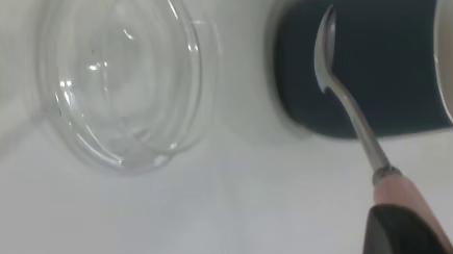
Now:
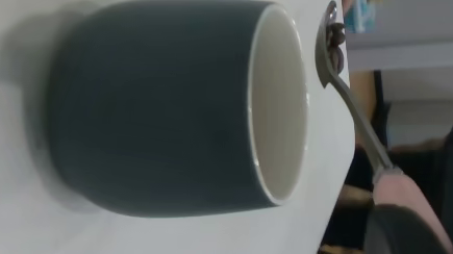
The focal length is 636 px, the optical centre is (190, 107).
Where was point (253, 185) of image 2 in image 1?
[435, 92]
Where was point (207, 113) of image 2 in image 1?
[405, 33]
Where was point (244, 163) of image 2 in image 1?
[430, 71]
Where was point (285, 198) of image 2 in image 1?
out of view
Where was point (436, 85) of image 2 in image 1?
out of view
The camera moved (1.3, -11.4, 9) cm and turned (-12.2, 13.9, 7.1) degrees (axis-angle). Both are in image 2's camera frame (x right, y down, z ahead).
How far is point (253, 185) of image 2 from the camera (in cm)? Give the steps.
In image 1: (435, 92)
Lens distortion: small
Without the rotation = (435, 92) rotated by (12.2, -13.9, -7.1) degrees = (263, -62)
Parallax in y = -62 - 185 = -247 px
Pixels from centre = -62 - 107 = -169 px
Depth = (focal length * move down - pixels from centre * move ahead) / parallax = (636 * (-11.4) - (-169) * 9) / (-247) = (-7250.4 - (-1521)) / (-247) = -5729.4 / (-247) = 23.2 cm
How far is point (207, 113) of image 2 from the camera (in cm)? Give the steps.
In image 1: (405, 33)
Lens distortion: small
Without the rotation = (405, 33) rotated by (12.2, -13.9, -7.1) degrees = (231, -120)
Parallax in y = -120 - 113 = -233 px
Pixels from centre = -120 - 107 = -227 px
Depth = (focal length * move down - pixels from centre * move ahead) / parallax = (636 * (-11.4) - (-227) * 9) / (-233) = (-7250.4 - (-2043)) / (-233) = -5207.4 / (-233) = 22.3 cm
